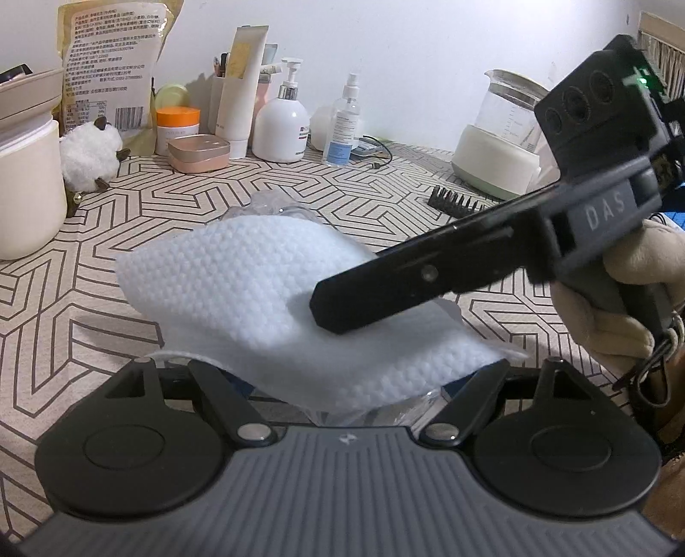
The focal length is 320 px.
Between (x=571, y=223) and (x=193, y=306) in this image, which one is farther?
(x=193, y=306)

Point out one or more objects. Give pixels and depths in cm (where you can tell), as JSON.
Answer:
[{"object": "patterned tablecloth", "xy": [385, 188], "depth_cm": 41.9}, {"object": "spray bottle", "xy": [342, 128], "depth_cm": 41.2}, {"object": "white textured wipe", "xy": [256, 291], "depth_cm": 10.8}, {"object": "pink case", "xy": [198, 152], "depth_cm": 31.9}, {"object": "white canister", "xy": [25, 180]}, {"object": "glass kettle", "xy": [501, 142]}]

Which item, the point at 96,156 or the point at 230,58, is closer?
the point at 96,156

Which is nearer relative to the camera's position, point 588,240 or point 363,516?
point 363,516

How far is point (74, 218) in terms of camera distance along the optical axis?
208mm

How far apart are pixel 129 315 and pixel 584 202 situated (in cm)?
21.3

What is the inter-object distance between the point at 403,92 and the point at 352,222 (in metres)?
0.46

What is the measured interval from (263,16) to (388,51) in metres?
0.27

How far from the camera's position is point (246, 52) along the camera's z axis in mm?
320

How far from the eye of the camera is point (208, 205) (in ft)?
0.91

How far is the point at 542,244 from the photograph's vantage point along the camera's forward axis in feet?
0.21

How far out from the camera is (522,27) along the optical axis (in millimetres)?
571

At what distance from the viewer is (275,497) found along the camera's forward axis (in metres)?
0.04

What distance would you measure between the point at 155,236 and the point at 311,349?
7.35 inches

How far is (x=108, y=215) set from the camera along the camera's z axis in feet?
0.74

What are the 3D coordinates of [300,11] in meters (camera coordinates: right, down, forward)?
(-0.081, -0.450, 0.427)

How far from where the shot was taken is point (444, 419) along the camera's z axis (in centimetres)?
6.4

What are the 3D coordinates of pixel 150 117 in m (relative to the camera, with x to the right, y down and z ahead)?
(-0.253, -0.193, 0.324)
